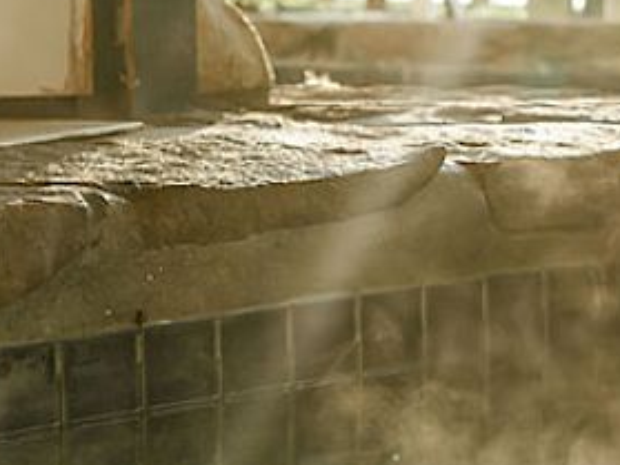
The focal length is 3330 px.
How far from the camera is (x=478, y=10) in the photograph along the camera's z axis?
11.6 m

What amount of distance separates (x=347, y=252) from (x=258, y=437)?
0.23 metres

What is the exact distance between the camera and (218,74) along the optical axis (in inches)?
182

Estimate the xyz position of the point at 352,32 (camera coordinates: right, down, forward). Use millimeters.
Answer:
(110, -512, 8565)

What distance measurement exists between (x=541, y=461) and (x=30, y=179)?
565 mm

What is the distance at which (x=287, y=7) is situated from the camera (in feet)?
39.9

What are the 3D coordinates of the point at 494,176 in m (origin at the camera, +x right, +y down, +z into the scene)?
(0.20, -0.06, 3.52)

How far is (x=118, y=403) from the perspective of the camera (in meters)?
3.19

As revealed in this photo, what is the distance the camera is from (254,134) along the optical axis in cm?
365

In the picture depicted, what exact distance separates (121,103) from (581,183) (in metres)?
0.86

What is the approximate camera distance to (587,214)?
360 cm

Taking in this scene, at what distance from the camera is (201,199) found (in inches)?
122

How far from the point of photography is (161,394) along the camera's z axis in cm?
323

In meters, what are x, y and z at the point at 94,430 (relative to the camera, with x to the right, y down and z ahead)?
(-0.20, 0.19, 3.15)

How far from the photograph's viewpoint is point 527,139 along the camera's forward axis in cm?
374
